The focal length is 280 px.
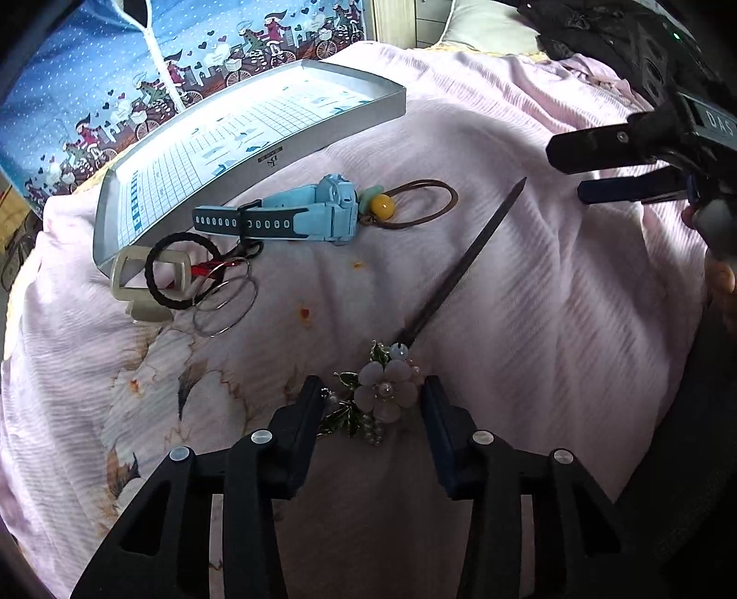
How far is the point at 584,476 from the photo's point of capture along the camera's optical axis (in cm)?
5.3

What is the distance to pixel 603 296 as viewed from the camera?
0.152 m

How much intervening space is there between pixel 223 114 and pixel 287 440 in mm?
475

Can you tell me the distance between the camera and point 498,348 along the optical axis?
0.148 metres

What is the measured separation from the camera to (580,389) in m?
0.130

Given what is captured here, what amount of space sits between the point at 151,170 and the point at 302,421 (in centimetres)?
43.1

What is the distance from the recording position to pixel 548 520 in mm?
48

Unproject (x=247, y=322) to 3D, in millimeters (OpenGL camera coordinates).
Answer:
(-73, -7, -156)

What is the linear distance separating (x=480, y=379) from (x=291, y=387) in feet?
0.332

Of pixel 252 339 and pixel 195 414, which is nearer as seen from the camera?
pixel 195 414

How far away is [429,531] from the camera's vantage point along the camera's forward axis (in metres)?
0.105

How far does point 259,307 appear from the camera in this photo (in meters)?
0.161

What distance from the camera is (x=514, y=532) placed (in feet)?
0.136

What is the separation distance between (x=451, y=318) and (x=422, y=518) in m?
0.110

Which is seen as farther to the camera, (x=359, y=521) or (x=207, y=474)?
(x=359, y=521)

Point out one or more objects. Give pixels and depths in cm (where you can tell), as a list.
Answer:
- watch (318, 214)
- tray (295, 152)
- bedspread (529, 300): 15.7 cm

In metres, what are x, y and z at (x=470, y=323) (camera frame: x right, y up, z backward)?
(0.058, -0.007, -0.156)

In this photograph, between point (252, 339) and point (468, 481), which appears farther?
point (252, 339)
